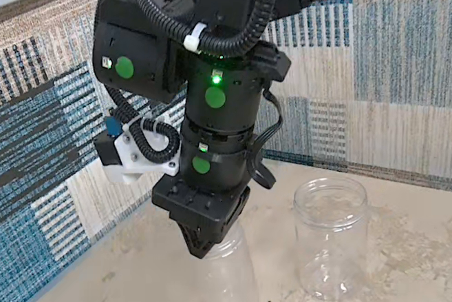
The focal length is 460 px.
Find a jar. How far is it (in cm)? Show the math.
Location: (227, 278)
Edge pixels: (200, 283), (253, 270)
Span in the image = sqrt((253 - 200)^2 + (283 - 270)^2) = 55 px
Real span: about 6.4 cm
Depth = focal length * real span / span in the image = 460 * 6.4 / 55 = 53.5 cm
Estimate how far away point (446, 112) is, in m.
0.68
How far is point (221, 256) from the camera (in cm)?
51.1
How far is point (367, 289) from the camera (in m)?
0.55
